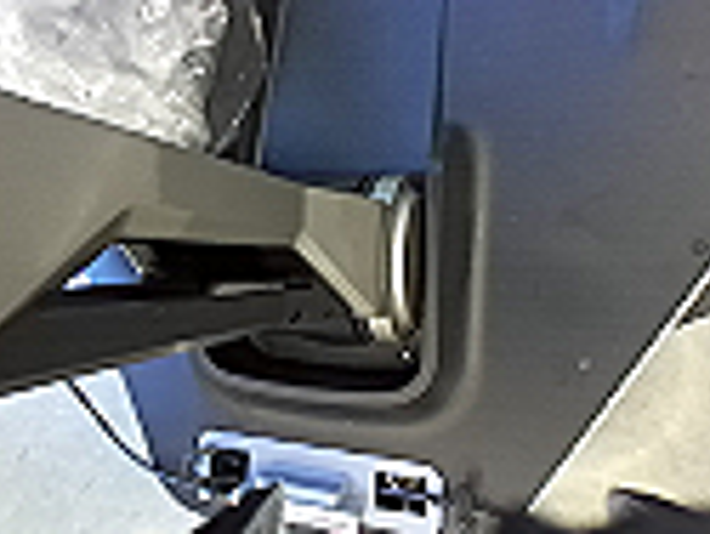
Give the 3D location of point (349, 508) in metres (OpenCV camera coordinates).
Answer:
(-0.004, 0.187, 0.395)

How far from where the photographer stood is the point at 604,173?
342 millimetres

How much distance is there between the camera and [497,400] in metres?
0.36

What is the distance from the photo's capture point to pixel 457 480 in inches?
14.50

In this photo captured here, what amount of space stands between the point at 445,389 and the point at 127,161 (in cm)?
27.6

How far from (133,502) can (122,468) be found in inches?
2.37

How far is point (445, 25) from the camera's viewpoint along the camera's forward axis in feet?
1.27

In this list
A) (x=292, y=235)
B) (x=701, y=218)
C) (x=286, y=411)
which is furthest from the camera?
(x=286, y=411)

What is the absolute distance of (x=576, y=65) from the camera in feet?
1.14

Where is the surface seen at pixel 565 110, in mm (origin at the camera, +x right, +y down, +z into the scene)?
(145, -108, 349)

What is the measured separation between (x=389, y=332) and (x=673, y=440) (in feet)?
1.53

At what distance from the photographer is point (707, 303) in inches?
13.36

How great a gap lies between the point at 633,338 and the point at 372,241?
0.19m

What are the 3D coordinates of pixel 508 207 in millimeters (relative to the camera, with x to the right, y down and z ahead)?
(108, -42, 356)

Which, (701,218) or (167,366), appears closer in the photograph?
(701,218)

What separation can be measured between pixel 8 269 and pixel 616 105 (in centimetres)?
35.5

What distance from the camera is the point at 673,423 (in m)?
0.59

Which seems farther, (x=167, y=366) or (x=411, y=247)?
(x=167, y=366)

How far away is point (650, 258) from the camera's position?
333 millimetres

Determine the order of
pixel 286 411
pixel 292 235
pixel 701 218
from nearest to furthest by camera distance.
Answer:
pixel 292 235 < pixel 701 218 < pixel 286 411

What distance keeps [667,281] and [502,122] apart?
0.505 ft

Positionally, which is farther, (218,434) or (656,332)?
(218,434)

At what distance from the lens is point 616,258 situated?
33.8 centimetres
